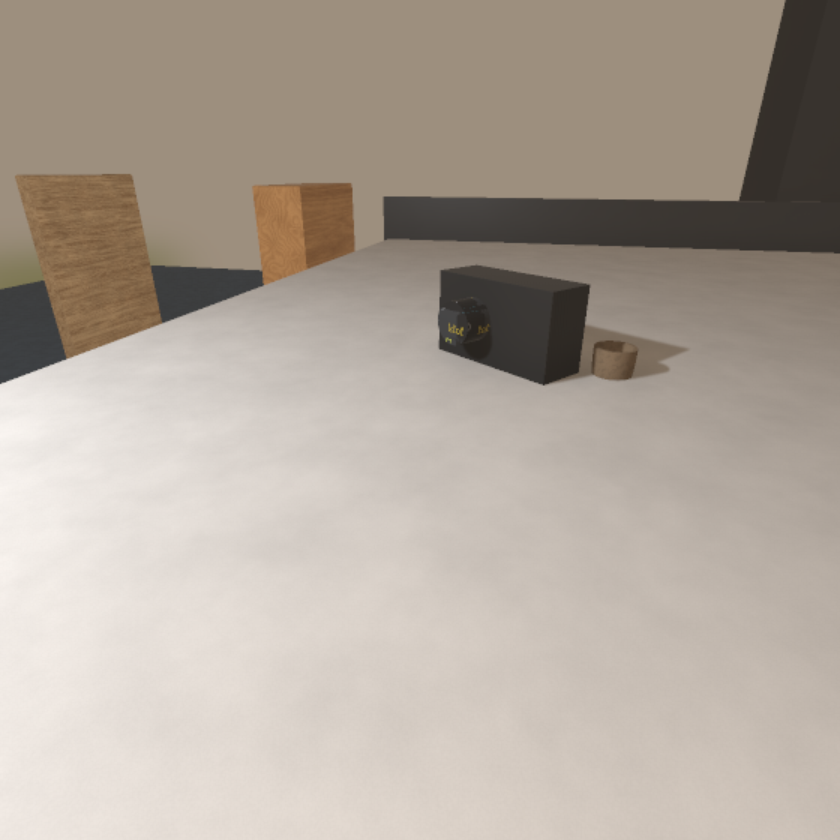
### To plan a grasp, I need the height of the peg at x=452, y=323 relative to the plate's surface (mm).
29

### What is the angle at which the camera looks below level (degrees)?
25

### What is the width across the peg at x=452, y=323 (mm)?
40

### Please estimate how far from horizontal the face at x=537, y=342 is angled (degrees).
90

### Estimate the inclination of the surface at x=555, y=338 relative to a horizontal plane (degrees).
90

